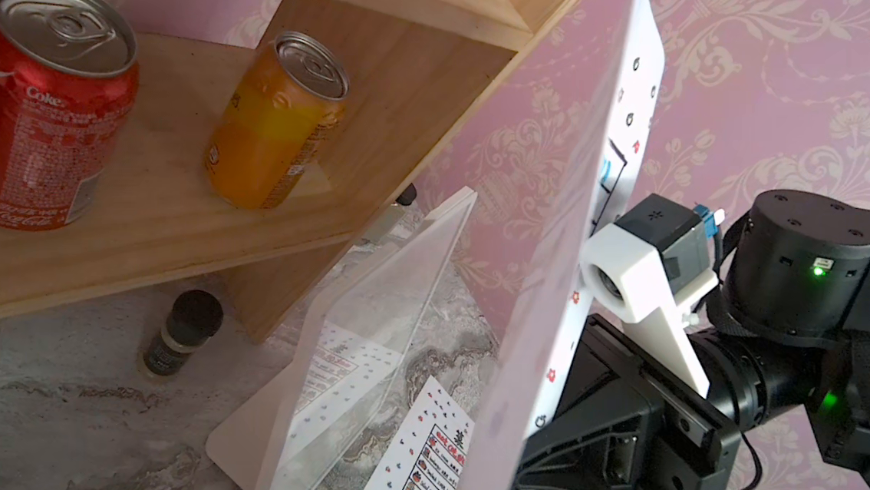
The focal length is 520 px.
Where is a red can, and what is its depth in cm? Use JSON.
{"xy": [50, 71], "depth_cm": 21.3}
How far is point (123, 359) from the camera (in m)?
0.483
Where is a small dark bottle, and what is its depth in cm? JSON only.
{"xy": [192, 320], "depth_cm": 43.6}
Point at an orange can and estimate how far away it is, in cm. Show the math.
Location: (285, 112)
Edges: (225, 198), (325, 48)
Size in the image = sqrt((325 - 225)^2 + (198 - 48)^2) = 180 px
Physical size: about 12.0 cm
Depth = focal length * physical size / size in the image = 520 * 12.0 / 180 = 34.7 cm
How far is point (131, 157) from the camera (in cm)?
34.7
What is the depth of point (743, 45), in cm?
66.1
